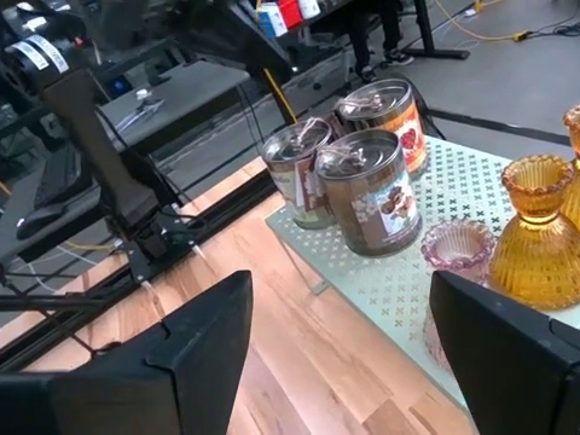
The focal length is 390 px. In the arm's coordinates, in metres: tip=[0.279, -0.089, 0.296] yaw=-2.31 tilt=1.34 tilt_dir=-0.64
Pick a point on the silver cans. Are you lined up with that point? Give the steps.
Silver cans: pixel (367, 191)
Spot straight below the gripper: below the image
Error right in the image ≈ -0.003 m
Error up in the image ≈ 0.188 m
Image right, in the arm's axes = (cos(yaw), sin(yaw)) = (cos(-2.31), sin(-2.31)) = (-0.674, -0.739)
Image up, in the arm's axes = (-sin(yaw), cos(yaw)) = (0.739, -0.674)
Move = error right × image right + error up × image up = -0.003 × (-0.674, -0.739) + 0.188 × (0.739, -0.674) = (0.141, -0.124) m
Goal = tip + move = (0.279, -0.089) + (0.141, -0.124) = (0.420, -0.213) m
Distance to move = √(0.141² + (-0.124)²) = 0.188 m
Lined up (within 0.02 m)? 0.188 ≥ 0.02, so no
